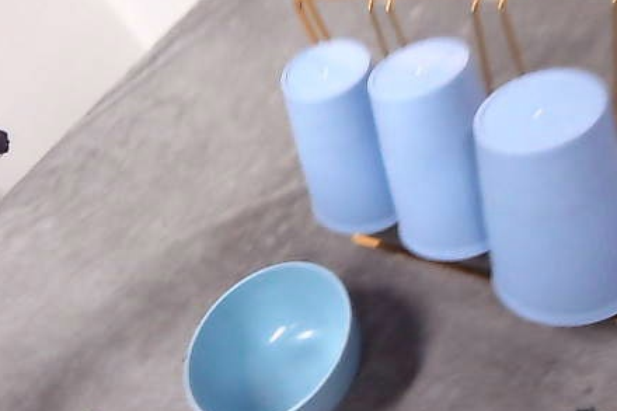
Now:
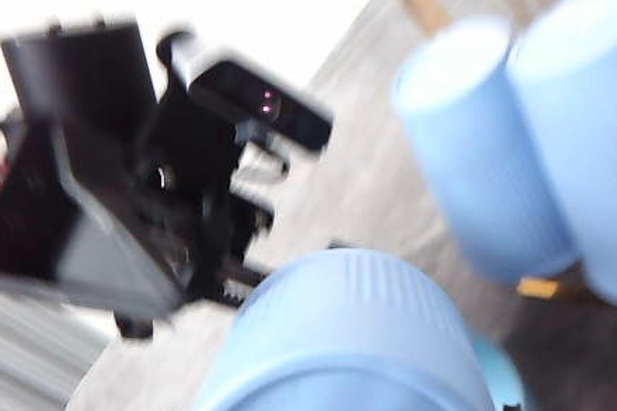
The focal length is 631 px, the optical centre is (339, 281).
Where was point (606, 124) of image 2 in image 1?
[423, 139]
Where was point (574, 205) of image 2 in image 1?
[398, 186]
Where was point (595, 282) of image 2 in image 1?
[404, 239]
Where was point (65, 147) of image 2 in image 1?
moved
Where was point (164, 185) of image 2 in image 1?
moved
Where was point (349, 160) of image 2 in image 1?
[217, 111]
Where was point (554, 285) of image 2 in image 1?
[378, 240]
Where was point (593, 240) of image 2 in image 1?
[407, 211]
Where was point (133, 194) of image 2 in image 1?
moved
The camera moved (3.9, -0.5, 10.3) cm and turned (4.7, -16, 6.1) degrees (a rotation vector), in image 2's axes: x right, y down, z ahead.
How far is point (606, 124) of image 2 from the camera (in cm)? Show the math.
Same point in image 1: (423, 139)
Lens distortion: small
With the camera's turn undone = (423, 139) rotated by (-4.7, 16, -6.1) degrees = (597, 166)
Disparity in y = 166 − 124 = 42 px
Pixels from centre = 166 − 281 = -115 px
Depth = (focal length × move down − pixels from centre × move ahead) / disparity = (631 × (-0.5) − (-115) × 10.3) / 42 = (-315.5 − (-1184.5)) / 42 = 869 / 42 = 20.7 cm
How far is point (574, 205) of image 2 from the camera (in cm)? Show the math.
Same point in image 1: (398, 186)
Lens distortion: small
With the camera's turn undone = (398, 186) rotated by (-4.7, 16, -6.1) degrees = (575, 218)
Disparity in y = 218 − 205 = 13 px
Pixels from centre = 218 − 281 = -63 px
Depth = (focal length × move down − pixels from centre × move ahead) / disparity = (631 × (-0.5) − (-63) × 10.3) / 13 = (-315.5 − (-648.9)) / 13 = 333.4 / 13 = 25.6 cm
